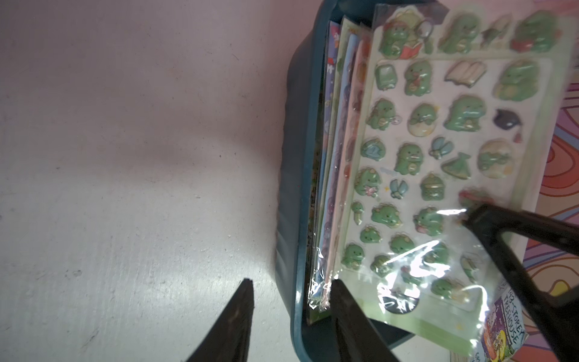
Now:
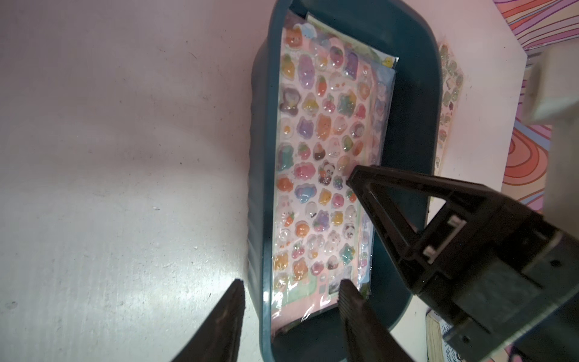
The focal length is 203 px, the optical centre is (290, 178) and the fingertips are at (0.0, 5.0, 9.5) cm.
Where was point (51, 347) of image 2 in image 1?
[105, 314]
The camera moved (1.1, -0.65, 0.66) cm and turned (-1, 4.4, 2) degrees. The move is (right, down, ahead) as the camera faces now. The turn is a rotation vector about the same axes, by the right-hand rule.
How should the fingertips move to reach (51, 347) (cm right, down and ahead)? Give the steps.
Match in image 1: (105, 314)
Lens distortion: small
Without the rotation = (105, 314) rotated by (1, -4.4, -2) degrees = (82, 326)
Shift in x = 82 - 51 = 31 px
Pixels from centre = 82 - 290 = -208 px
Depth = (focal length × move right - pixels from centre × move ahead) / shift = (203 × 1.1 - (-208) × 0.66) / 31 = (223.3 - (-137.28)) / 31 = 360.58 / 31 = 11.6 cm
Right of the camera ≈ -13.7 cm
Down from the camera ≈ 9.1 cm
From the fingertips = (right, down, depth) - fingertips = (-13.7, 9.1, 11.6) - (0.0, 5.0, 9.5) = (-13.7, 4.1, 2.1) cm
Between the fingers? no
